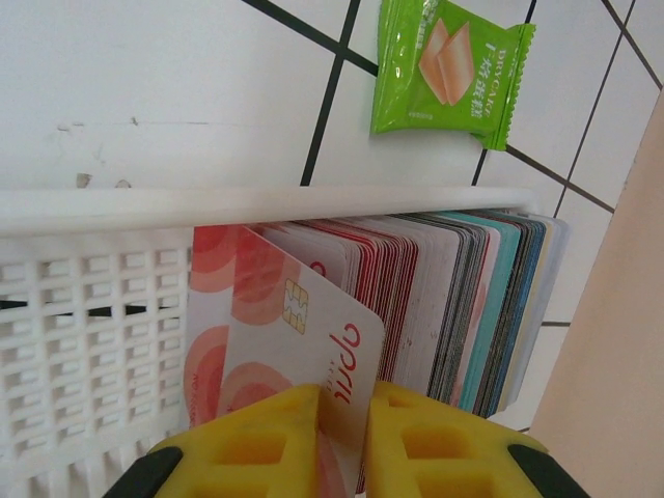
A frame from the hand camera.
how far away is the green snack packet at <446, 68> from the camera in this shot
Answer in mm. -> 153mm.
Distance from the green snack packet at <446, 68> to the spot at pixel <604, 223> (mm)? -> 249mm.
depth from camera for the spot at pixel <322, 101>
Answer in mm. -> 143mm.
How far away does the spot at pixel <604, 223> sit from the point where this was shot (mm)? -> 325mm.
